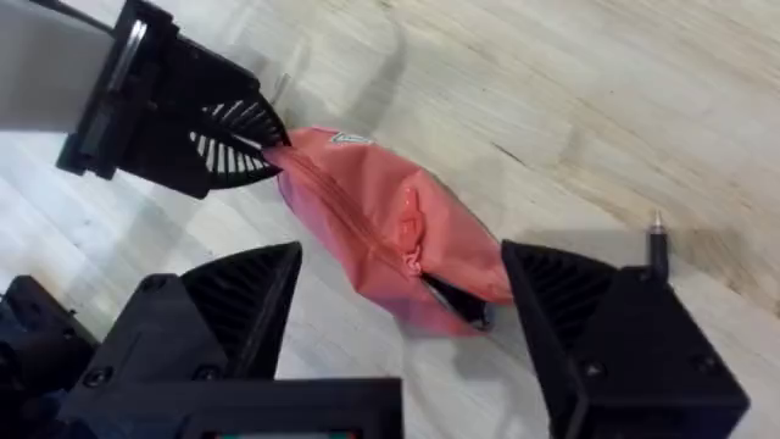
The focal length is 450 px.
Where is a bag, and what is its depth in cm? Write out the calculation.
Pixel: (410, 243)
Edge pixels: (345, 270), (435, 180)
Apparent size = sqrt((435 - 345)**2 + (270 - 180)**2) = 127 px
Actual size ~ 9.3 cm
Depth = focal length * actual size / apparent size = 450 * 9.3 / 127 = 33.0 cm
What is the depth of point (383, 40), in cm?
40.0
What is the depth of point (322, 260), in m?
0.399
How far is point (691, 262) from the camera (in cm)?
32.4
